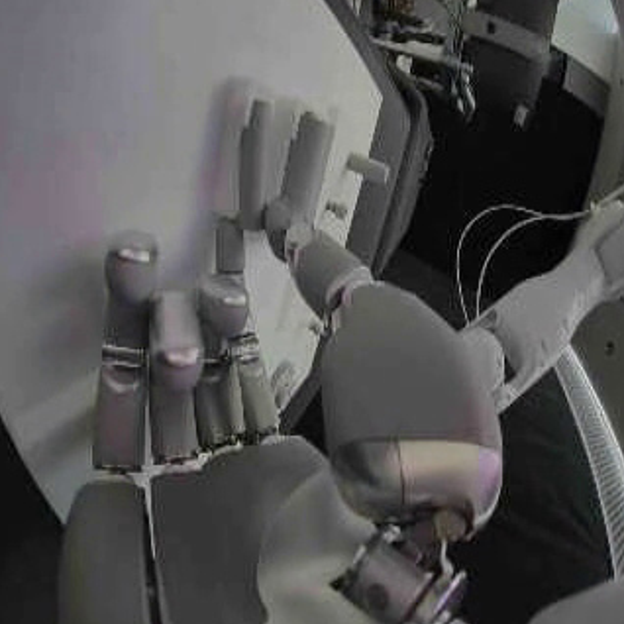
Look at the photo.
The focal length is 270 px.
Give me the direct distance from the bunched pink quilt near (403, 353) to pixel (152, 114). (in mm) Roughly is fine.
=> No bunched pink quilt in this image.
